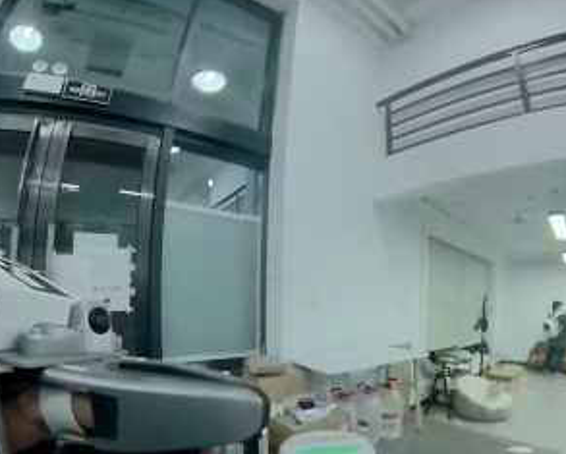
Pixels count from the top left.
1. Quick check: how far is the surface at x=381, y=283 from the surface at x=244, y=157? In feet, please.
About 6.6 ft, straight-line.
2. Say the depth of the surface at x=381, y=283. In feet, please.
10.5 ft from the camera.
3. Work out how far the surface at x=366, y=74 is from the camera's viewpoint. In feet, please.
12.0 ft, roughly.
